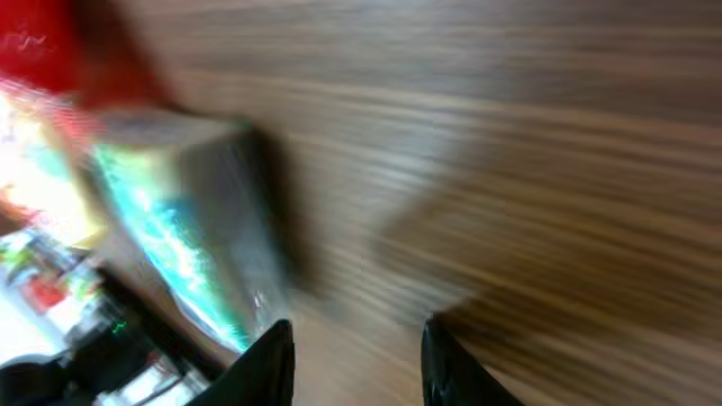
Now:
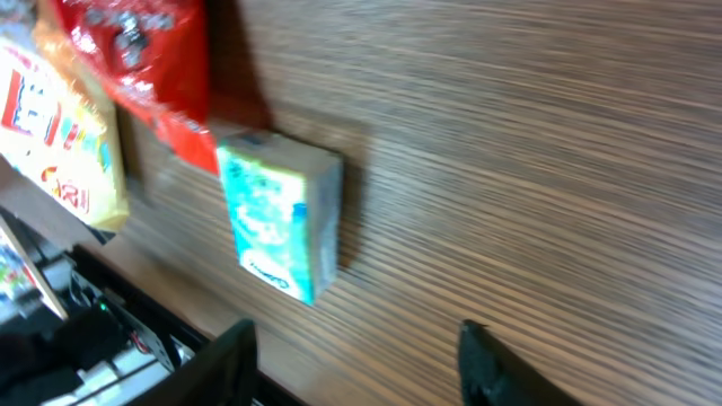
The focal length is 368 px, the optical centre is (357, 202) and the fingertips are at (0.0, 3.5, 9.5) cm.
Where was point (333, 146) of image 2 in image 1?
[230, 108]
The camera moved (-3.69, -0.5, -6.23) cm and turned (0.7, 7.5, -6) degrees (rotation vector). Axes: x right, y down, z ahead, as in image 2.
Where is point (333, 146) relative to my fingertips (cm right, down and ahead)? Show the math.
Same point in image 1: (230, 108)
Lens distortion: small
Corrected for the turn = (230, 108) rotated by (-0.7, -7.5, 6) degrees = (185, 92)
Disparity in x = 185 - 333 = -148 px
Pixels from centre = 185 - 357 = -172 px
Depth = (focal length · move right - pixels from centre · move ahead) / disparity = (368 · (-3.69) - (-172) · (-6.23)) / (-148) = (-1357.92 - 1071.56) / (-148) = -2429.48 / (-148) = 16.4 cm
Right of the camera = (x - centre x) · depth / focal length = (333 - 357) · 16.4 / 368 = -1.1 cm
Down from the camera = (y - centre y) · depth / focal length = (146 - 202) · 16.4 / 368 = -2.5 cm
Offset = (right, down, depth) - fingertips = (-1.1, -2.5, 16.4) - (0.0, 3.5, 9.5) = (-1.1, -6.0, 6.9) cm
Between the fingers? no
